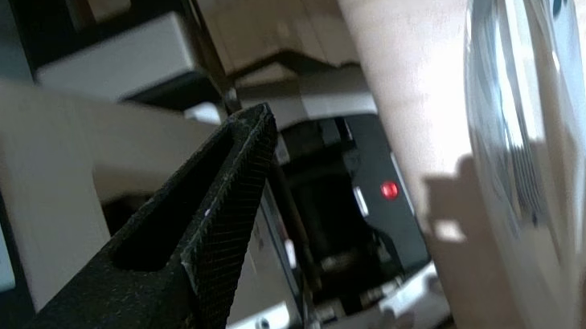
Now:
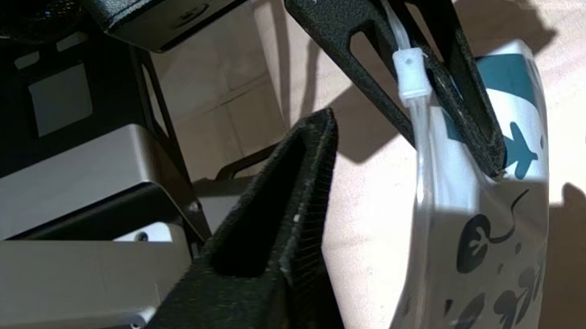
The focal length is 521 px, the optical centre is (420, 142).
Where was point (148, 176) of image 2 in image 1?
[193, 64]
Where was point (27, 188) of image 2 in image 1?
[76, 75]
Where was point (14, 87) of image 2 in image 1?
out of view
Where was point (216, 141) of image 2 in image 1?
hidden
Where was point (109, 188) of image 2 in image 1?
[157, 73]
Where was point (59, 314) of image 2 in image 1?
[157, 166]
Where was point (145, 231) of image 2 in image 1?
[194, 112]
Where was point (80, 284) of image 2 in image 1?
[166, 145]
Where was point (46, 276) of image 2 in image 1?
[143, 134]
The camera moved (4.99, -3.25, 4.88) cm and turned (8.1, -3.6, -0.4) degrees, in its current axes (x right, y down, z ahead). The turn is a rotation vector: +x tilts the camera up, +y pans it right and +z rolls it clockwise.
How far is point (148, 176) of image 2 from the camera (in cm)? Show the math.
Same point in image 1: (193, 64)
Lens distortion: small
With the camera's turn undone = (193, 64) rotated by (-8.1, 3.6, 0.4) degrees = (234, 138)
Disparity in x = 234 - 148 = 86 px
Pixels from centre = 234 - 420 = -186 px
Depth = (focal length · move right - pixels from centre · move ahead) / disparity = (521 · 4.99 - (-186) · 4.88) / 86 = (2599.79 - (-907.68)) / 86 = 3507.47 / 86 = 40.8 cm
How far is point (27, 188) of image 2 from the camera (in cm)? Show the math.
Same point in image 1: (76, 75)
Lens distortion: small
With the camera's turn undone = (76, 75) rotated by (-8.1, 3.6, 0.4) degrees = (124, 148)
Disparity in x = 124 - 27 = 97 px
Pixels from centre = 124 - 420 = -296 px
Depth = (focal length · move right - pixels from centre · move ahead) / disparity = (521 · 4.99 - (-296) · 4.88) / 97 = (2599.79 - (-1444.48)) / 97 = 4044.27 / 97 = 41.7 cm
